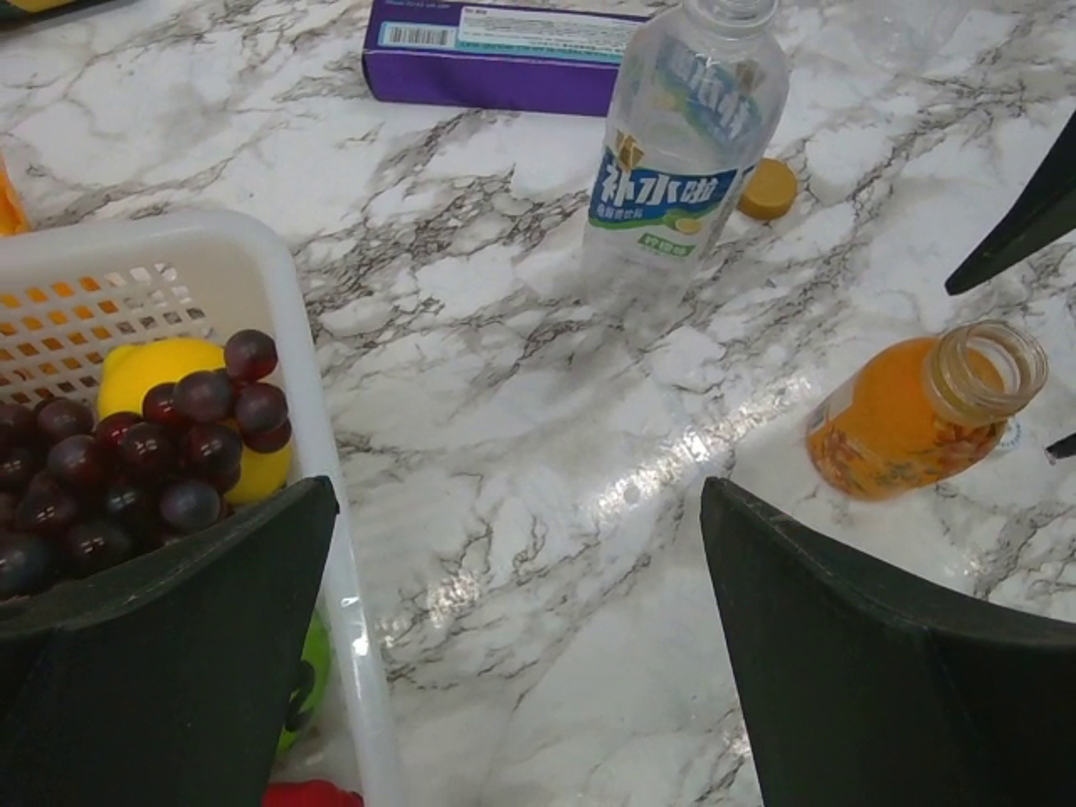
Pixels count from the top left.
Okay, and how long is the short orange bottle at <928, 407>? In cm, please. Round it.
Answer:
Estimated 12 centimetres.
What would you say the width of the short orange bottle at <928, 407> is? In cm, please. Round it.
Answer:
6 centimetres wide.
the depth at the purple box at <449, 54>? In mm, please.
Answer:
Around 396 millimetres.
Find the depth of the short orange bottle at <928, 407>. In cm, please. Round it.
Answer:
27 centimetres.
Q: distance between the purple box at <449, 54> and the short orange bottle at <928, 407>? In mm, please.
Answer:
The distance is about 329 millimetres.
